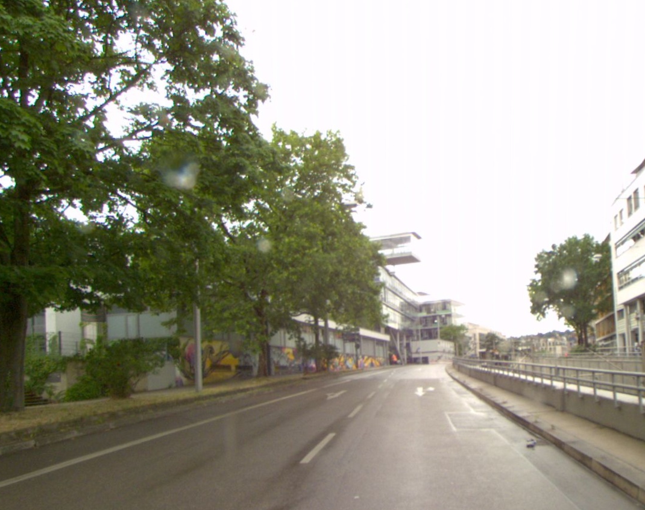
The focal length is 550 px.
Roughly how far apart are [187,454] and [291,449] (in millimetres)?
1944

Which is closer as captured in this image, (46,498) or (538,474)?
(538,474)

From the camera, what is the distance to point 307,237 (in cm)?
2698

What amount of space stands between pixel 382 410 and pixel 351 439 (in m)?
5.28

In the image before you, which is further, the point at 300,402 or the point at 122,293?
the point at 300,402

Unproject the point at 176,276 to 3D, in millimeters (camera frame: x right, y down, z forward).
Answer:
(-4624, 865, 19298)

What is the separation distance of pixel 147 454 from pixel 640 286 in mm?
52658

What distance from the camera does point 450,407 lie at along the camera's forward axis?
15372 millimetres

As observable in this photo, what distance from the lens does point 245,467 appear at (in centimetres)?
848

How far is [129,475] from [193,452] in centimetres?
197

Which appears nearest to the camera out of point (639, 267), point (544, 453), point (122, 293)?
point (544, 453)

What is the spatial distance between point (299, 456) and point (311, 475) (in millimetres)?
1648

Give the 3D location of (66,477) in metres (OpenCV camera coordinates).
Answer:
(-3.91, 3.48, 8.75)

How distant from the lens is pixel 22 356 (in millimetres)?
14698

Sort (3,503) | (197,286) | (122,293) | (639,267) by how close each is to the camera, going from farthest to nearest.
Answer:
(639,267) → (197,286) → (122,293) → (3,503)

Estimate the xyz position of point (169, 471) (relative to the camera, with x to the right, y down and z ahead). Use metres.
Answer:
(-2.38, 3.43, 8.69)

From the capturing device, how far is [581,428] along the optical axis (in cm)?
919

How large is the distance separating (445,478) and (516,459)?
1.56m

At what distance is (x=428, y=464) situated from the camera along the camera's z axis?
7.67 metres

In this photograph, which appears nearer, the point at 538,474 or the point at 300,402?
the point at 538,474

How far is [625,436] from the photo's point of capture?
7.36 meters

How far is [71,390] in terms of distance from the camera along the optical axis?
90.0 ft

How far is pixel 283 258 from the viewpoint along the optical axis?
2610cm
